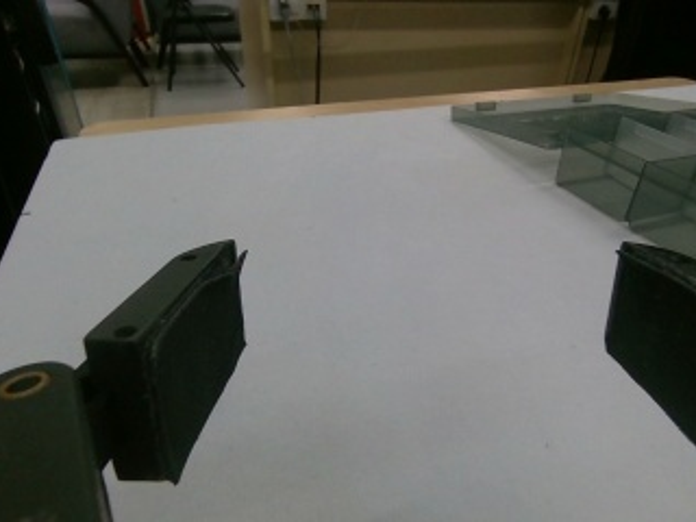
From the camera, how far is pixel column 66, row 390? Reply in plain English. Pixel column 66, row 390 sits 6.5 centimeters from the camera.
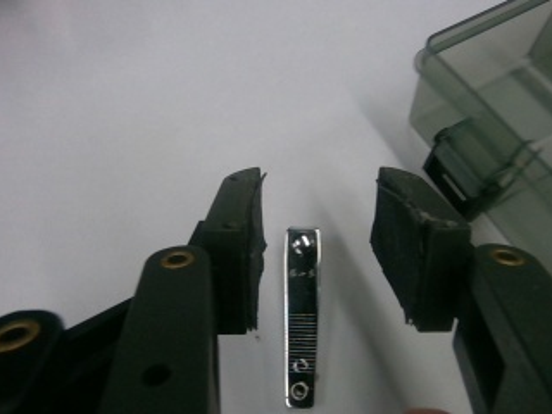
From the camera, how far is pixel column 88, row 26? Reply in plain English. Pixel column 88, row 26 sits 20.8 centimeters from the camera.
